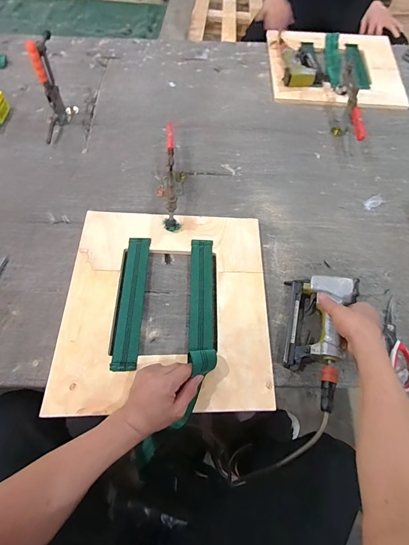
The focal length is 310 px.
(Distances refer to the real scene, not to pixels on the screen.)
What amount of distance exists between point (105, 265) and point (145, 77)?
28.34 inches

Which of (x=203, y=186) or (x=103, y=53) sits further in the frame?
(x=103, y=53)

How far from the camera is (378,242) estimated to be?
0.735 meters

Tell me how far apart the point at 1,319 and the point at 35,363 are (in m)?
0.121

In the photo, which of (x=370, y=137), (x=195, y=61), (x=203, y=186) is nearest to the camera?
(x=203, y=186)

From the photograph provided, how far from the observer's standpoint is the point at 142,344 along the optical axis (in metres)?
0.605

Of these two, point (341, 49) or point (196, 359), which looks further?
point (341, 49)

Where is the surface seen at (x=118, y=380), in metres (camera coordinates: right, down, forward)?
(-0.153, 0.193, 0.558)

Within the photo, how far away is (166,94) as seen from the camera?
997mm

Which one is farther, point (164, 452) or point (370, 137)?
point (370, 137)

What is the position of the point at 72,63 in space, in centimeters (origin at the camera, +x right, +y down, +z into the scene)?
(-44.4, -70.4, 105.3)

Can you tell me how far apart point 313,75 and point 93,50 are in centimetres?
75.6

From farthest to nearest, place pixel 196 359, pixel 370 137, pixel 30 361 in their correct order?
pixel 370 137, pixel 30 361, pixel 196 359

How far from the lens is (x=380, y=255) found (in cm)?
71.9

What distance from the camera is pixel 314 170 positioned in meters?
0.843

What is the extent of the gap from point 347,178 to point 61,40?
1108 millimetres

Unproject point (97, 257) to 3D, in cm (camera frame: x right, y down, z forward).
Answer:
(-23.3, -3.3, 68.0)

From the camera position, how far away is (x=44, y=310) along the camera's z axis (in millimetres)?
628

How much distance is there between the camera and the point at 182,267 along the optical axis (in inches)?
27.16

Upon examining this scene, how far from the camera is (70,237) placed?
71.0 cm

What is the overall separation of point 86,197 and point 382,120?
0.908 meters

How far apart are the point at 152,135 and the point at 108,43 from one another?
534 mm

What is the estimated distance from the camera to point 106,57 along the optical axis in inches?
42.48
